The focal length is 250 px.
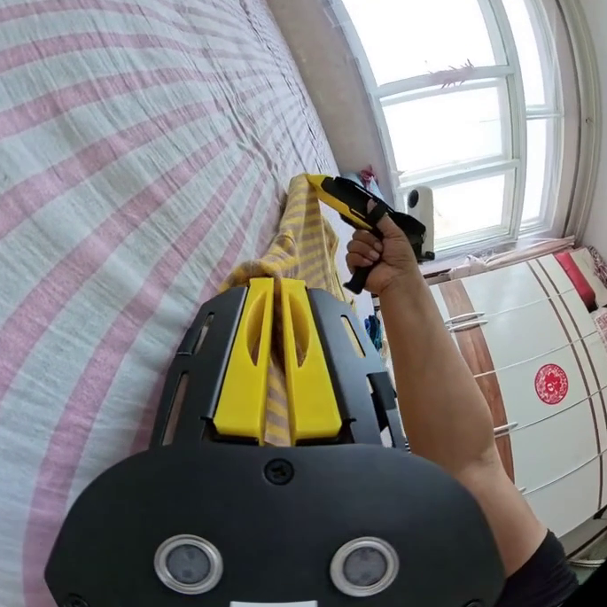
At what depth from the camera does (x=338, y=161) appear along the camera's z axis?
1.656 meters

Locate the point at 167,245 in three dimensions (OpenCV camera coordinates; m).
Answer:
(-0.077, -0.032, 0.126)

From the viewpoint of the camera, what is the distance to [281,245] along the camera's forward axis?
238 millimetres

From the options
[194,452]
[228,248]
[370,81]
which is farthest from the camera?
[370,81]

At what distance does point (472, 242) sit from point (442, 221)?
17.30 inches

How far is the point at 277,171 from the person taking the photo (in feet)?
1.160

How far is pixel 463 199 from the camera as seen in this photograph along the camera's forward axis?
7.222 ft

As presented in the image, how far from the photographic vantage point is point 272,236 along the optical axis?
27.9cm

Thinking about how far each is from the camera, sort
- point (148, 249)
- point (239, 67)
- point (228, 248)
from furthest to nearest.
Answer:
point (239, 67) > point (228, 248) > point (148, 249)

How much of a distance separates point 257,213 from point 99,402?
228 mm

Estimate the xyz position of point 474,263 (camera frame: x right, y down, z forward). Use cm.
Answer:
(177.6, -36.0, 224.5)

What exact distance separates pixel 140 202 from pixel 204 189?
6.3 centimetres

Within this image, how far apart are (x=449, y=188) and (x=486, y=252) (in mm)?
863

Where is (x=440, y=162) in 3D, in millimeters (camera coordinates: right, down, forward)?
(1346, -1273, 1947)

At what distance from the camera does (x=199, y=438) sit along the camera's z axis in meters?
0.058

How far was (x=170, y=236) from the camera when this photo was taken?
0.421 feet

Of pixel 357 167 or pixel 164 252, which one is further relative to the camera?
pixel 357 167

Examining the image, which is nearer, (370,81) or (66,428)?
(66,428)

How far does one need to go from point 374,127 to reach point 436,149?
0.806m

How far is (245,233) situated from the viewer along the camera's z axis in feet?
0.703

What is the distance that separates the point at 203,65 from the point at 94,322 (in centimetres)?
27.9

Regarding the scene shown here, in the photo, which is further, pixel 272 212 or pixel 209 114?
pixel 272 212

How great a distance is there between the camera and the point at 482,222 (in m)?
2.371
